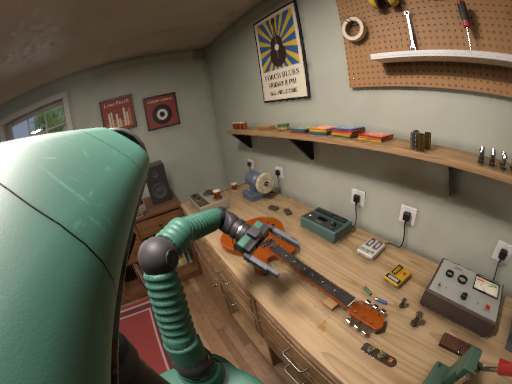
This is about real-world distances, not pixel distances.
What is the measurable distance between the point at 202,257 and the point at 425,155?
1544 millimetres

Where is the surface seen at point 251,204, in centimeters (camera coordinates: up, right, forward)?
(-8.9, -3.2, 155.4)

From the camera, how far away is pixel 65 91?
137.4 centimetres

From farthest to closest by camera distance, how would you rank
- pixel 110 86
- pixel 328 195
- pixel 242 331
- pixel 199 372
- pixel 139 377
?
pixel 110 86 → pixel 242 331 → pixel 328 195 → pixel 199 372 → pixel 139 377

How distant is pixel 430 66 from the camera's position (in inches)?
20.25

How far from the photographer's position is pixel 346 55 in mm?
801

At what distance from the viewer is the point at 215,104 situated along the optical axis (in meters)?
2.22

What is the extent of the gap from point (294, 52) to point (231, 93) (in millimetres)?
914

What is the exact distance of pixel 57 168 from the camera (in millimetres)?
64

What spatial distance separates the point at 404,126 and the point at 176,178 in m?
2.15

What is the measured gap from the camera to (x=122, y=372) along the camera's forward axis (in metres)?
0.12

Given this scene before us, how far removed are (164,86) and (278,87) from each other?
1.34m

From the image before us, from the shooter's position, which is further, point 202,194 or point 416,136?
point 202,194

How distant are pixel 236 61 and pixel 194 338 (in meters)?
1.86

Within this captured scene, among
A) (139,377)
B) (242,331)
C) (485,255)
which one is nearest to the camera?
(139,377)

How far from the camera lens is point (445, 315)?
459 mm

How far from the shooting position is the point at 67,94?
139.6 cm

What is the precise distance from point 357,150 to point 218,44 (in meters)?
1.68

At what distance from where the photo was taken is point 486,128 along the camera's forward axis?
0.42 metres

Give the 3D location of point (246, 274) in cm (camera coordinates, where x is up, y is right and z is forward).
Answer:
(-35.7, -4.1, 90.2)

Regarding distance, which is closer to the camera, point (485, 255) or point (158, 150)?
point (485, 255)

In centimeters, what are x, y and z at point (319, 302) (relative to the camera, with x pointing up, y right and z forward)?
(-40.1, 23.0, 70.2)

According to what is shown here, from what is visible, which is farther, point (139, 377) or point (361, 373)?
point (361, 373)
